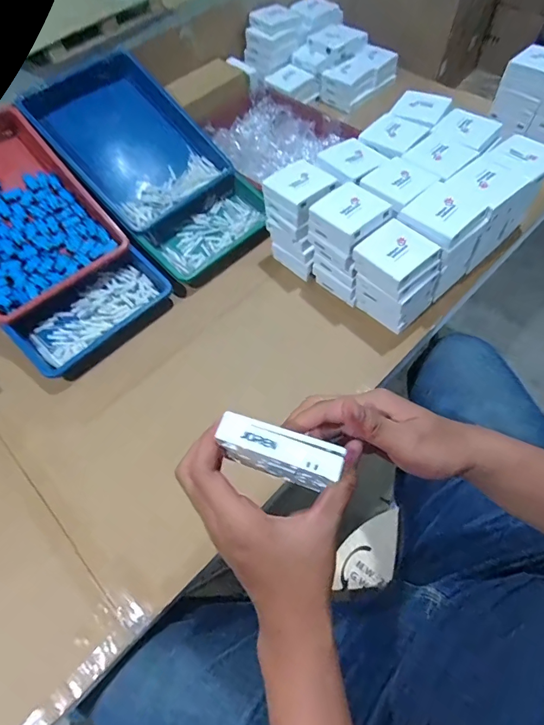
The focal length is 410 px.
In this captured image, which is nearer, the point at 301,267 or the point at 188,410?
the point at 188,410

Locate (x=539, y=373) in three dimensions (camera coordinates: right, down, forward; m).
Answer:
(1.032, 0.041, 1.575)

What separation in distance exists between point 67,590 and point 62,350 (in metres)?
0.335

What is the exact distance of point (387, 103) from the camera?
3.229 feet

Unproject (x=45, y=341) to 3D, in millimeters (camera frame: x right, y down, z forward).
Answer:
(-354, -33, 639)

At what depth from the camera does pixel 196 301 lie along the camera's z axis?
2.261 feet

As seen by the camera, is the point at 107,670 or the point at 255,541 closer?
the point at 255,541

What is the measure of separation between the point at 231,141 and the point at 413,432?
0.776 m

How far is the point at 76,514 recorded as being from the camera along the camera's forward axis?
527 millimetres

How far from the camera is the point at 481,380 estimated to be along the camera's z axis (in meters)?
0.593

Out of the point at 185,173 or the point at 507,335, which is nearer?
the point at 185,173

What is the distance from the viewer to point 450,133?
25.65 inches

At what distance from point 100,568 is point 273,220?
55.0cm

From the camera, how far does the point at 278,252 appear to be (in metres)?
0.717

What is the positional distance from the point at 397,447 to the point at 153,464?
38.7 centimetres

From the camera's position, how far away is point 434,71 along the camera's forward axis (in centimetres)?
106.4

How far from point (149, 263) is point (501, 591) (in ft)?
2.093

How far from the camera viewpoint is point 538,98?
0.751 meters

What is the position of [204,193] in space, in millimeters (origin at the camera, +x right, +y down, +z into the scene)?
(-126, -318, 769)

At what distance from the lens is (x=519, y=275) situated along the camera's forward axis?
175.5 cm

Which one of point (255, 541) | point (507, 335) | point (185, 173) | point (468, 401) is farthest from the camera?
point (507, 335)

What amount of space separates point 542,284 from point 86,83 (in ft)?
6.047

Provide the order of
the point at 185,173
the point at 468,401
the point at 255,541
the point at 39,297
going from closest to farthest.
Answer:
the point at 255,541
the point at 468,401
the point at 39,297
the point at 185,173
